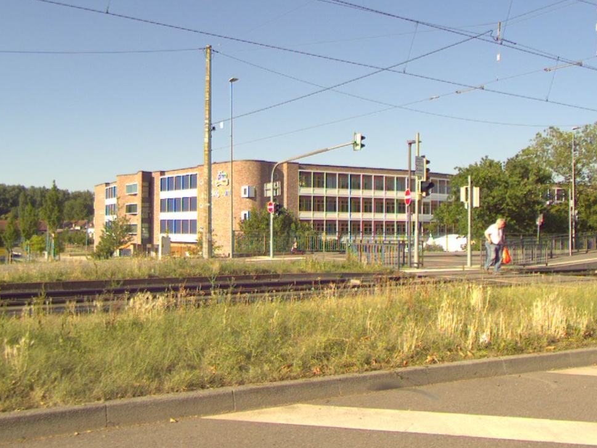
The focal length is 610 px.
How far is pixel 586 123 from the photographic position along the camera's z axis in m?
57.2

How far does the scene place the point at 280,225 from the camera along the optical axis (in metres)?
44.4

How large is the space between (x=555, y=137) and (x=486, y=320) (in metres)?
56.8

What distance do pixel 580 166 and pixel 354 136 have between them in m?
38.9

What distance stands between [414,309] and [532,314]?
53.1 inches

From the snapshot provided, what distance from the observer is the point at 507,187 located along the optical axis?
163 feet

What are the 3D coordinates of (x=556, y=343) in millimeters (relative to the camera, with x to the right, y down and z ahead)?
(2790, 1257, 7052)

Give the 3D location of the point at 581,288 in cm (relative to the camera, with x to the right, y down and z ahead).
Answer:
(456, 101, 1056)

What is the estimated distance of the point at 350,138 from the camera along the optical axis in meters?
30.3

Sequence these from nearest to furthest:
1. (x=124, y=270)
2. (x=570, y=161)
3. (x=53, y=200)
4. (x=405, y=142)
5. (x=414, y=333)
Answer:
(x=414, y=333), (x=124, y=270), (x=405, y=142), (x=53, y=200), (x=570, y=161)

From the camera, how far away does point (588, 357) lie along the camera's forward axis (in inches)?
275

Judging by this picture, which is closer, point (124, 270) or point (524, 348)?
point (524, 348)

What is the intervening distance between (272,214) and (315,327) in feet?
122

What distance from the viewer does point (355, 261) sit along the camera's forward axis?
1895cm

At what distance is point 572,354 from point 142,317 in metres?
4.57

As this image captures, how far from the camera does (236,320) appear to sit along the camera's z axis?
635 cm

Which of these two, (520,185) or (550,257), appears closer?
(550,257)

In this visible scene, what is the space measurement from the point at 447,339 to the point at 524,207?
48.9 metres

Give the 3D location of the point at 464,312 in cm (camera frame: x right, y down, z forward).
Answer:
(203, 106, 790)

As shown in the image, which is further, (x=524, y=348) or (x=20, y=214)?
(x=20, y=214)

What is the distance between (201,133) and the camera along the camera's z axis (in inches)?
1375

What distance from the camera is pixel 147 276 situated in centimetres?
1397

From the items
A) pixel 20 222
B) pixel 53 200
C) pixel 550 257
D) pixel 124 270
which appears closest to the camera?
pixel 124 270
